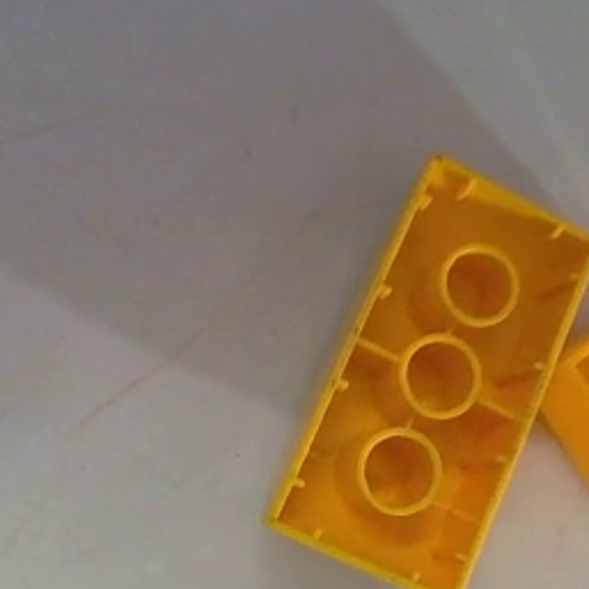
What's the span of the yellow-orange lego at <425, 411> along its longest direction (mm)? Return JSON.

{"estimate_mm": 63}

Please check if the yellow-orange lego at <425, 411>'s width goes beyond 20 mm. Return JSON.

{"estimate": true}

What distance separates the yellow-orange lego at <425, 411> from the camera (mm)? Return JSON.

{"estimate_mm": 137}

